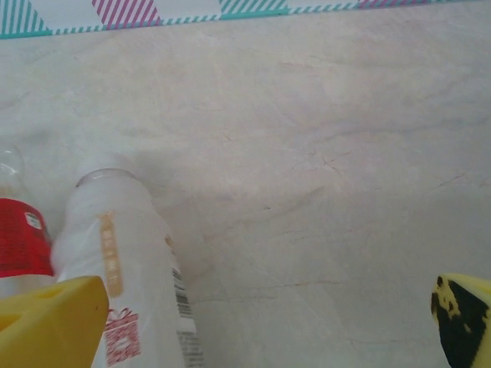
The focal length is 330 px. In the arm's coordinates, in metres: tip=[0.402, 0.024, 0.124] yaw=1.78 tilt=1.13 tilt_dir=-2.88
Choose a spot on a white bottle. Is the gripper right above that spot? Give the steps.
White bottle: at (125, 242)
Where the gripper would land: (291, 359)
Offset right in the image ≈ -0.080 m
Offset up in the image ≈ 0.046 m
Image right, in the arm's axes = (cos(yaw), sin(yaw)) = (cos(1.78), sin(1.78)) = (-0.208, 0.978)
Image up, in the arm's axes = (-sin(yaw), cos(yaw)) = (-0.978, -0.208)
Move = offset right * image right + offset up * image up = -0.080 * (-0.208, 0.978) + 0.046 * (-0.978, -0.208) = (-0.028, -0.088) m
Goal = tip + move = (0.402, 0.024) + (-0.028, -0.088) = (0.374, -0.064) m
Length of the move = sqrt((-0.028)^2 + (-0.088)^2) = 0.092 m
Lined up (within 0.02 m)? 0.092 >= 0.02, so no
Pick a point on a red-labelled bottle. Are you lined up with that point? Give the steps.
Red-labelled bottle: at (21, 238)
Where the gripper would land: (291, 359)
Offset right in the image ≈ -0.155 m
Offset up in the image ≈ 0.059 m
Image right, in the arm's axes = (cos(yaw), sin(yaw)) = (cos(1.78), sin(1.78)) = (-0.208, 0.978)
Image up, in the arm's axes = (-sin(yaw), cos(yaw)) = (-0.978, -0.208)
Move = offset right * image right + offset up * image up = -0.155 * (-0.208, 0.978) + 0.059 * (-0.978, -0.208) = (-0.025, -0.164) m
Goal = tip + move = (0.402, 0.024) + (-0.025, -0.164) = (0.377, -0.140) m
Length of the move = sqrt((-0.025)^2 + (-0.164)^2) = 0.166 m
Lined up (within 0.02 m)? 0.166 >= 0.02, so no
